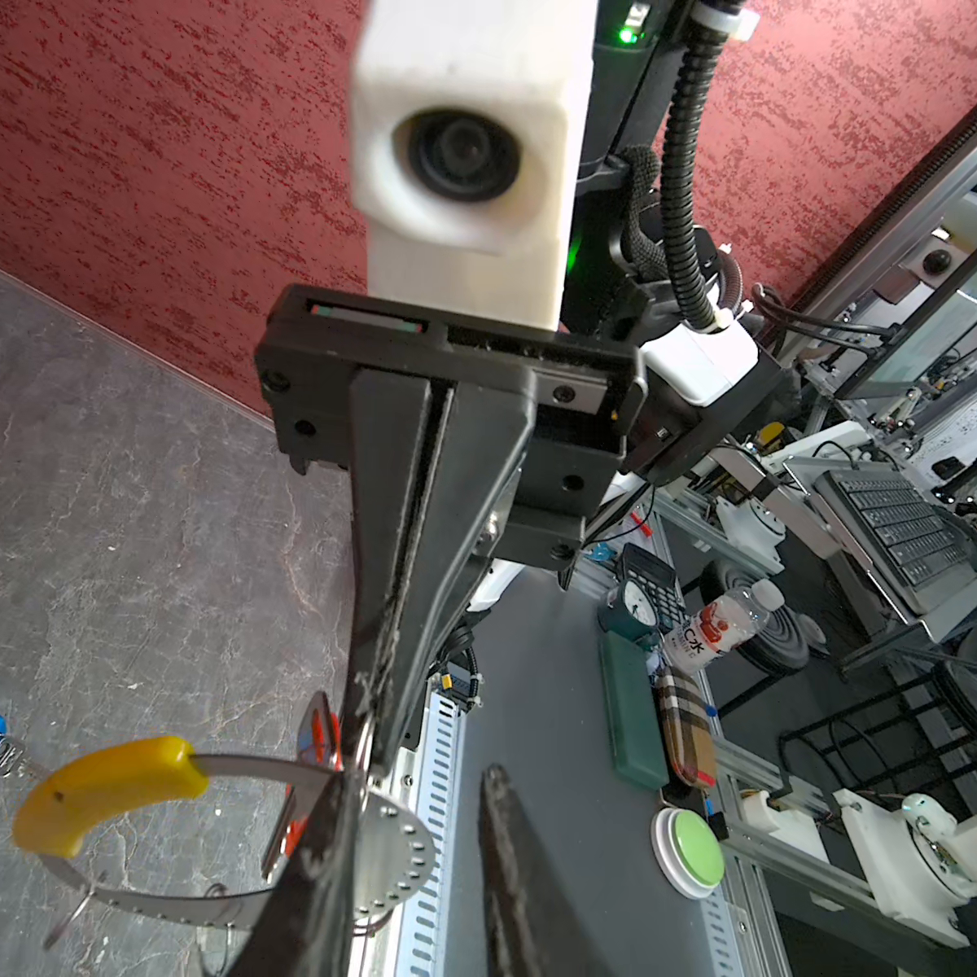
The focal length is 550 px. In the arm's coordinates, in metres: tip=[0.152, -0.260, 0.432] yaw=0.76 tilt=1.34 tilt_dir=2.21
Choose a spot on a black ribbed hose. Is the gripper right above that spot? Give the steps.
Black ribbed hose: pixel (703, 42)
Going straight down, the gripper lands: below the picture
Offset right in the picture ≈ 0.039 m
Offset up in the picture ≈ 0.169 m
Picture right, in the arm's axes = (cos(yaw), sin(yaw)) = (cos(0.76), sin(0.76)) = (0.725, 0.689)
Picture up, in the arm's axes = (-sin(yaw), cos(yaw)) = (-0.689, 0.725)
Move = offset right * picture right + offset up * picture up = 0.039 * (0.725, 0.689) + 0.169 * (-0.689, 0.725) = (-0.088, 0.149) m
Goal = tip + move = (0.152, -0.260) + (-0.088, 0.149) = (0.064, -0.111) m
Distance to move = sqrt((-0.088)^2 + 0.149^2) = 0.173 m
Lined up (within 0.02 m)? 0.173 >= 0.02, so no
